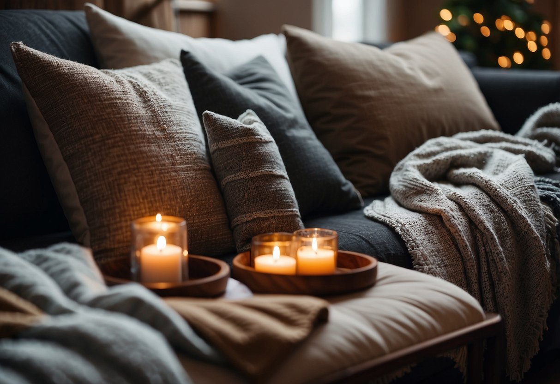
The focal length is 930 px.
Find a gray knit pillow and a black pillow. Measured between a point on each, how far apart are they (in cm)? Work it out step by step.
Gray knit pillow: pixel (251, 177), depth: about 200.3 cm
Black pillow: pixel (281, 126), depth: about 230.5 cm
Gap in the image plane: about 14.6 cm
Depth gap = 230.5 - 200.3 = 30.2 cm
Straight-line distance = sqrt(gap in the image plane^2 + depth gap^2) = sqrt(14.6^2 + 30.2^2) = 33.5 cm
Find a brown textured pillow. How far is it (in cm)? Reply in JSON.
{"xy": [127, 150], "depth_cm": 191.4}
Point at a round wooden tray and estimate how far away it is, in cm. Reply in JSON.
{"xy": [310, 284], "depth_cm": 170.5}
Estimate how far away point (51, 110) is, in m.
1.936
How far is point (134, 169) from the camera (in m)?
1.904
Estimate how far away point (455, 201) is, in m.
2.265
